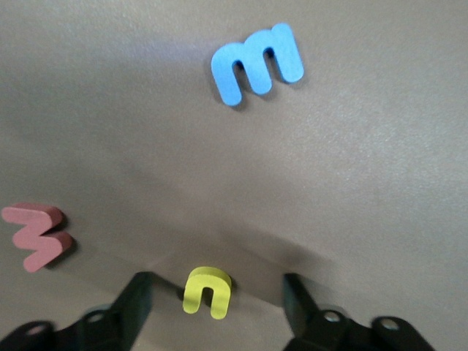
lateral delta fingertips to the small blue letter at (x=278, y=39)
(in millimetres) Right: 28 mm.
which way in the cam pic up or down so the jaws face the small blue letter Up.
